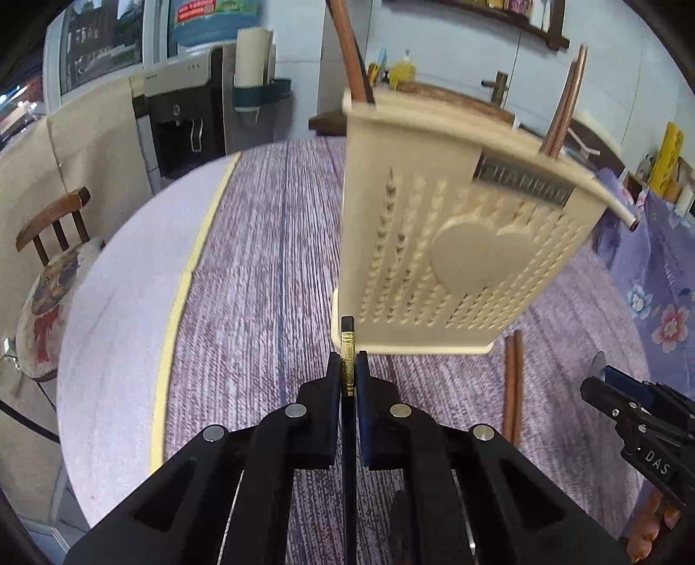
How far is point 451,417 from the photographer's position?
15.7cm

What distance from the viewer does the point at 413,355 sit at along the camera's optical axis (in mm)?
188

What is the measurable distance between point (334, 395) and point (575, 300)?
1.104 ft

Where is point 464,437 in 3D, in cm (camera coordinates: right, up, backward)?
(3.4, -4.3, -6.5)

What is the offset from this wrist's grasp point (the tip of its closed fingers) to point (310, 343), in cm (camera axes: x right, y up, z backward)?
(-2.7, -0.2, -5.6)

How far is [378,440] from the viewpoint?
2.57 inches

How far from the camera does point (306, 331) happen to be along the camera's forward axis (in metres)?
0.19

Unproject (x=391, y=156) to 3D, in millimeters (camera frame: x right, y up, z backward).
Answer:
(14, 45, -80)

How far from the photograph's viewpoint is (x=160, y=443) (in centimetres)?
12.1

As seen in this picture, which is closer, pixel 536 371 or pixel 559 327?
pixel 536 371

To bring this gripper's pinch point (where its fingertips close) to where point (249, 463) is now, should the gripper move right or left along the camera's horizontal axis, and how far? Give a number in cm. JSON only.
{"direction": "left", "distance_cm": 2.4}

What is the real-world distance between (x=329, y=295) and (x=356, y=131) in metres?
0.15

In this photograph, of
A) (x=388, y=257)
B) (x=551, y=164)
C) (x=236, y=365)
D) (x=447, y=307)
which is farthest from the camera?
(x=236, y=365)

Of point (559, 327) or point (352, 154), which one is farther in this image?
point (559, 327)

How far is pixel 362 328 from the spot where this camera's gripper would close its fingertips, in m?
0.04

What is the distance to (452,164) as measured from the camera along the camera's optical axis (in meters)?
0.08

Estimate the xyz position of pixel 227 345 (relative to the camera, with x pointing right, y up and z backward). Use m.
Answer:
(-0.087, -0.039, -0.177)

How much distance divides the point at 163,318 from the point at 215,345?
60 millimetres

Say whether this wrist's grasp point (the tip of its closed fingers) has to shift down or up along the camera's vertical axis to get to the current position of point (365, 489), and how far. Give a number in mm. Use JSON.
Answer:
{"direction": "down", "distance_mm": 80}

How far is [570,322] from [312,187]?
0.36 meters

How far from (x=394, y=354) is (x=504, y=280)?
3.65 inches

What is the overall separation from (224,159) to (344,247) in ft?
1.32

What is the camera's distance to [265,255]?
0.24 metres

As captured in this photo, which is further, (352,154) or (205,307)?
(205,307)

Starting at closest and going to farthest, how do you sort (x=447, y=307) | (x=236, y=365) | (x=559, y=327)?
(x=447, y=307), (x=236, y=365), (x=559, y=327)

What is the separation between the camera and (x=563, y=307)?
9.36 inches

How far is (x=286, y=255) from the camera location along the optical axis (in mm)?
241
